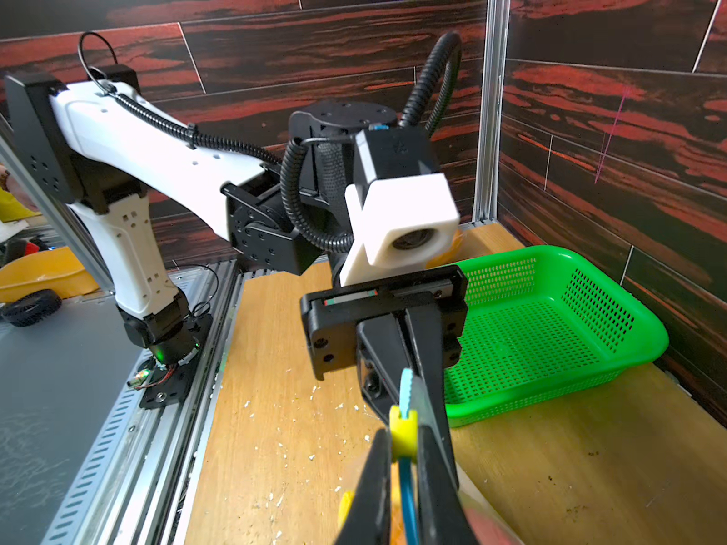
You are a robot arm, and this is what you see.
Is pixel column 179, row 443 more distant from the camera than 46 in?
no
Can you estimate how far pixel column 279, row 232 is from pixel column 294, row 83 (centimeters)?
57.3 cm
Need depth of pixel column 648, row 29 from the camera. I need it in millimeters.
350 mm
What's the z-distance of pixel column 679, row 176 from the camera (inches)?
13.8 in
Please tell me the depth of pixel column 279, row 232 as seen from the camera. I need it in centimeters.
25.2 cm
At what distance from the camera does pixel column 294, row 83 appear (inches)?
27.2 in
